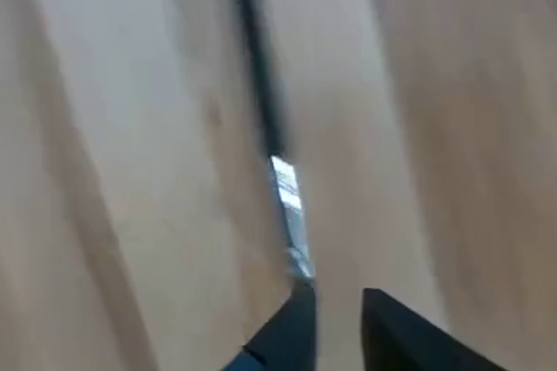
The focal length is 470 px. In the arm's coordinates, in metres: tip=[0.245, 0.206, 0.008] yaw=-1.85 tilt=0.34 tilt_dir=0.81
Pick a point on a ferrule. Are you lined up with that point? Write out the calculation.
Ferrule: pixel (301, 265)
Where the gripper would land: (356, 283)
Gap right in the image ≈ -0.016 m
Gap up in the image ≈ 0.004 m
Image right, in the arm's axes = (cos(yaw), sin(yaw)) = (cos(-1.85), sin(-1.85)) = (-0.276, -0.961)
Image up, in the arm's axes = (-sin(yaw), cos(yaw)) = (0.961, -0.276)
Move = gap right × image right + gap up × image up = -0.016 × (-0.276, -0.961) + 0.004 × (0.961, -0.276) = (0.008, 0.014) m
New position = tip + move = (0.245, 0.206) + (0.008, 0.014) = (0.253, 0.220) m
Distance to move = √(0.008² + 0.014²) = 0.016 m
Lined up (within 0.02 m)? 0.016 < 0.02, so yes
